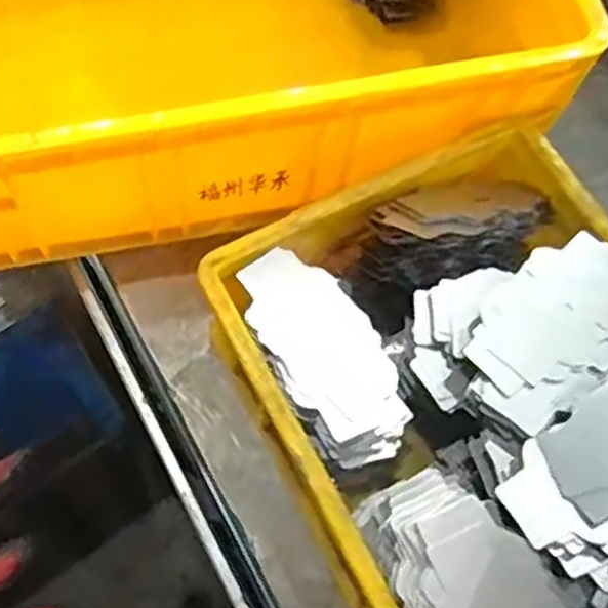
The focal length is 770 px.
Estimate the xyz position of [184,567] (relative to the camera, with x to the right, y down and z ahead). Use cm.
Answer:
(-19.9, 43.0, 128.6)

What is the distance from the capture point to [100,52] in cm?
73.6

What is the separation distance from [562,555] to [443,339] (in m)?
0.138

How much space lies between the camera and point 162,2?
0.742m

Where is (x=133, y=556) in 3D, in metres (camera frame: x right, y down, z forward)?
(-0.281, 0.412, 1.275)

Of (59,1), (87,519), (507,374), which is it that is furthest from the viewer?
(87,519)

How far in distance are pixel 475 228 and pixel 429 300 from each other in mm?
55

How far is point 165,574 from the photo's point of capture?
128.0 centimetres

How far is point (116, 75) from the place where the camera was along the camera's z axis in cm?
74.0

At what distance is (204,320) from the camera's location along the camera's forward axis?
2.049ft

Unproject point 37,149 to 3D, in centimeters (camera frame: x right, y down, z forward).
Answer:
(-16.8, -9.7, 46.5)

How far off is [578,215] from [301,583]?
0.317 meters

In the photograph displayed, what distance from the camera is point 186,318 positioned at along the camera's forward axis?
2.056 ft

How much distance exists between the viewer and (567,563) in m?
0.454

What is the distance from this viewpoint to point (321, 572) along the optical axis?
0.564 metres

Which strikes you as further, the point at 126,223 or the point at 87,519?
the point at 87,519

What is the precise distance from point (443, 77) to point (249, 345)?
0.704 feet

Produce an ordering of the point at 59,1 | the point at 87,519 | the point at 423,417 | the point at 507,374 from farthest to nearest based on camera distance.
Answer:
1. the point at 87,519
2. the point at 59,1
3. the point at 423,417
4. the point at 507,374

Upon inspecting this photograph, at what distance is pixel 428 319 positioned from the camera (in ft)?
1.695

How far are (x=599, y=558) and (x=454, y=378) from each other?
124mm

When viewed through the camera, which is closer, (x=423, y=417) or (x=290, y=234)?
(x=290, y=234)

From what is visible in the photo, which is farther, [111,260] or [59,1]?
[59,1]

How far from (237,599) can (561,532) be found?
23.0cm
